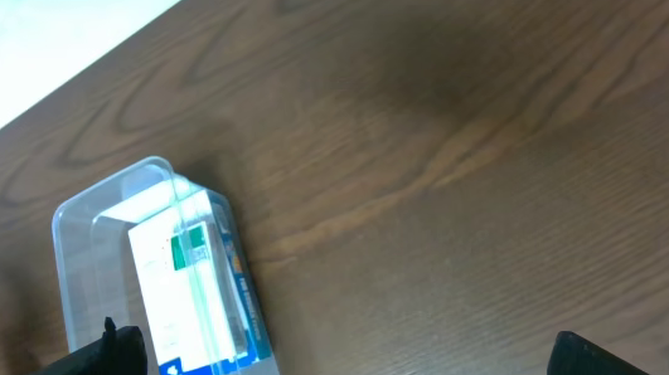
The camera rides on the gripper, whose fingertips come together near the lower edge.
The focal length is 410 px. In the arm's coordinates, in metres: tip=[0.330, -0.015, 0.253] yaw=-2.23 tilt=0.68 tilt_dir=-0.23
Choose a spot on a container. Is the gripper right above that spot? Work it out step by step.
Container: pixel (146, 246)
Going straight down, the gripper lands at: (448, 309)
Error right in the picture ≈ -0.284 m
Error up in the picture ≈ 0.058 m
Picture right, in the arm's axes = (cos(yaw), sin(yaw)) = (cos(-2.23), sin(-2.23)) = (-0.612, -0.790)
Picture up, in the arm's axes = (-sin(yaw), cos(yaw)) = (0.790, -0.612)
Move = error right × picture right + error up × picture up = -0.284 × (-0.612, -0.790) + 0.058 × (0.790, -0.612) = (0.220, 0.189) m
Goal = tip + move = (0.330, -0.015) + (0.220, 0.189) = (0.550, 0.174) m
Distance to move = √(0.220² + 0.189²) = 0.290 m
Lined up (within 0.02 m)? 0.290 ≥ 0.02, so no
